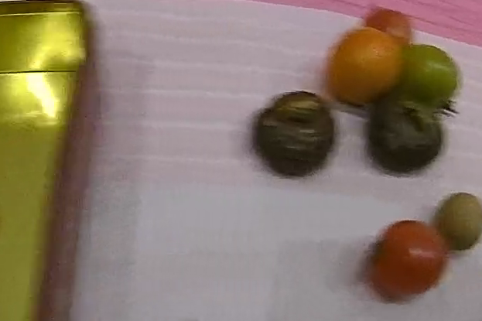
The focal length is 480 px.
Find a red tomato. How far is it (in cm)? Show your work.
Location: (410, 253)
Edges: (396, 299), (420, 221)
Apparent size = sqrt((420 - 396)**2 + (299 - 221)**2) = 82 px
Physical size ~ 3.2 cm
Distance from the camera = focal length * physical size / apparent size = 480 * 3.2 / 82 = 18.7 cm
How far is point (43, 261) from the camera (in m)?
0.132
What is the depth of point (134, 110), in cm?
22.2
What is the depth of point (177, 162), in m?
0.210
